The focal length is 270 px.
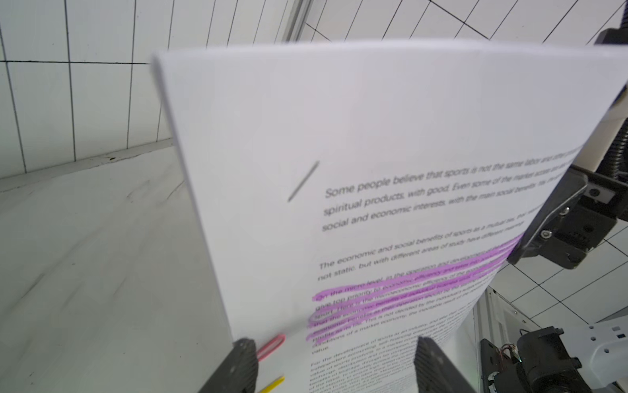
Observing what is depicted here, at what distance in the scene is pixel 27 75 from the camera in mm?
336

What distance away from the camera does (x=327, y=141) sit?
68 millimetres

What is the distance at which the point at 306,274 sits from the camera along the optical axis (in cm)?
9.4

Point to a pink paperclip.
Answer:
(271, 346)

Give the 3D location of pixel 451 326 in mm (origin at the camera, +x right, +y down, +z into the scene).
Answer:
(91, 80, 170)

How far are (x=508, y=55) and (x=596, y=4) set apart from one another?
0.63m

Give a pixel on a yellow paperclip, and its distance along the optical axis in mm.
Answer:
[271, 385], 129 mm

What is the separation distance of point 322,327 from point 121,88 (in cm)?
48.2

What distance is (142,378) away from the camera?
27.9 cm

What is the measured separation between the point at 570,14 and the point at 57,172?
860 millimetres

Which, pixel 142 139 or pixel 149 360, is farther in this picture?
pixel 142 139

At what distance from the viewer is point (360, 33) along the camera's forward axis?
2.032 feet

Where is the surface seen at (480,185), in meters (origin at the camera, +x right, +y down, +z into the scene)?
(0.062, -0.004, 0.096)

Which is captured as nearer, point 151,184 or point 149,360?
point 149,360

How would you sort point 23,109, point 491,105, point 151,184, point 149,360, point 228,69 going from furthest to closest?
point 151,184 → point 23,109 → point 149,360 → point 491,105 → point 228,69

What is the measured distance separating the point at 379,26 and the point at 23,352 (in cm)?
72.4

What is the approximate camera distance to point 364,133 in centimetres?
7.0

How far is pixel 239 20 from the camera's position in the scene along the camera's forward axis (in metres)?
0.54

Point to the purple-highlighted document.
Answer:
(389,144)

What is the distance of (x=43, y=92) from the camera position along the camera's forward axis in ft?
1.18
